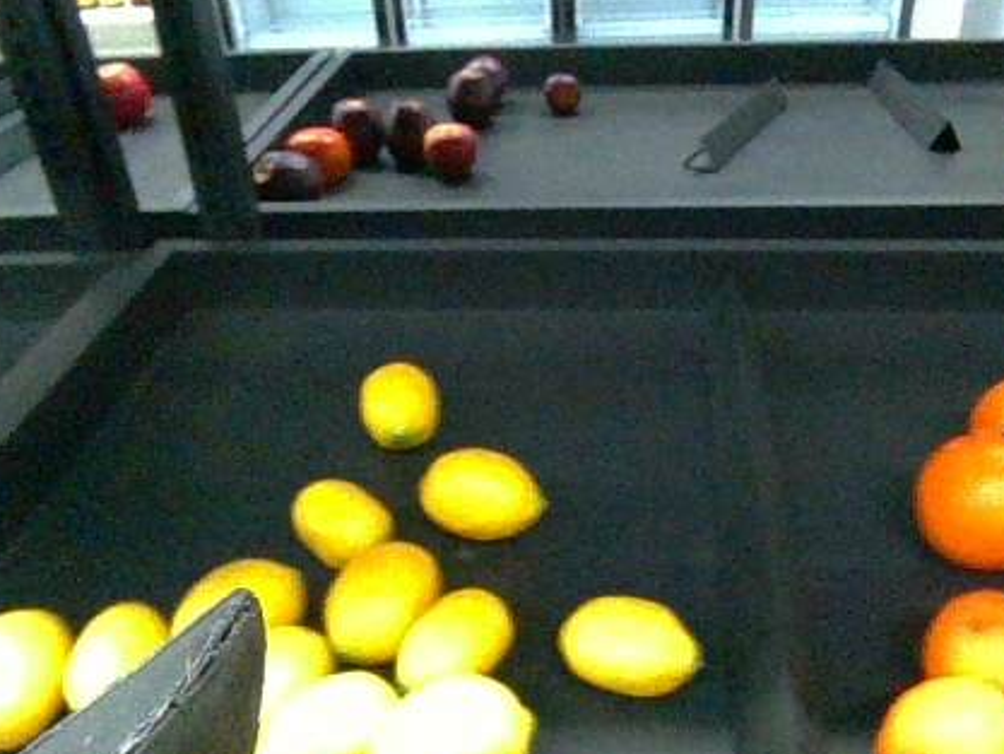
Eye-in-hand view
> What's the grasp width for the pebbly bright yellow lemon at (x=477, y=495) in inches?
3.5 inches
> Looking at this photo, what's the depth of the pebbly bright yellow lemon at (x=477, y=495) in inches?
26.8 inches
